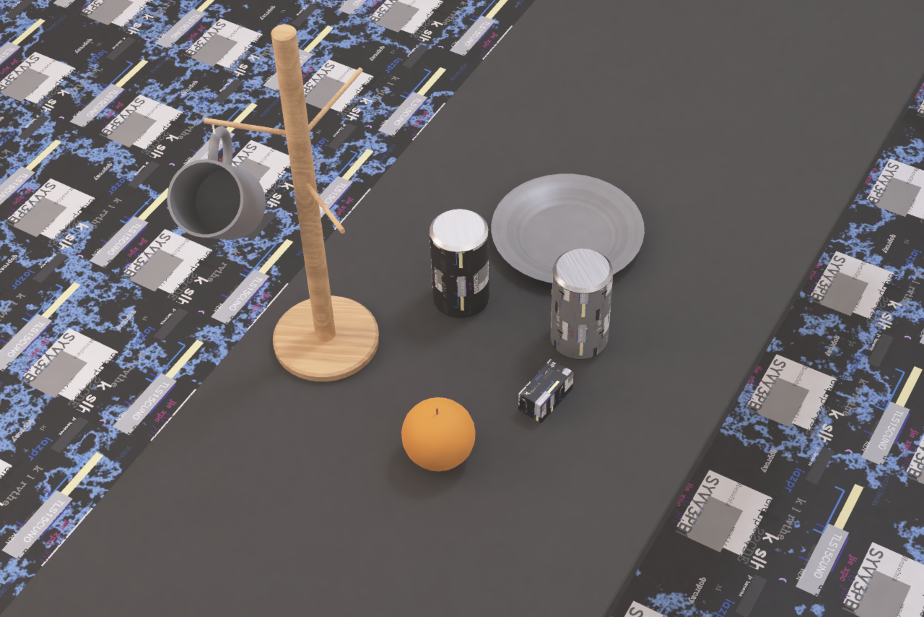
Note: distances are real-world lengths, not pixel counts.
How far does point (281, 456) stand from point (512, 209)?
0.44 metres

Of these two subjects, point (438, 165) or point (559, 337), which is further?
point (438, 165)

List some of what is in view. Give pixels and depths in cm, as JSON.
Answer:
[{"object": "can", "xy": [460, 263], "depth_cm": 173.4}, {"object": "plate", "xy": [565, 223], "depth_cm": 190.1}]

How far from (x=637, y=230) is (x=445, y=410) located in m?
0.39

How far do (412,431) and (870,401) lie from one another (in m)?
1.17

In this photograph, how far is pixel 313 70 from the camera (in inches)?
123.01

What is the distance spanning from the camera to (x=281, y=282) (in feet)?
9.03

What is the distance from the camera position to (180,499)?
1654 millimetres

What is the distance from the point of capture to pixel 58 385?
8.564 feet

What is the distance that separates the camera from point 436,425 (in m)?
1.62

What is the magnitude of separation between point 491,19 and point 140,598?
6.257ft

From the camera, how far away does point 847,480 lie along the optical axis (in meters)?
2.45

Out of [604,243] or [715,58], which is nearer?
[604,243]

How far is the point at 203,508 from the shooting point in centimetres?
164.6

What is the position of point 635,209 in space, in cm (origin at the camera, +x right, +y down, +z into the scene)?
(21.2, -12.1, 189.5)

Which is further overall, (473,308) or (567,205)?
(567,205)

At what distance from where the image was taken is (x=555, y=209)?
6.290 feet

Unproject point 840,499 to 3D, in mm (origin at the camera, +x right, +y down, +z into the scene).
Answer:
(592, 299, 2426)
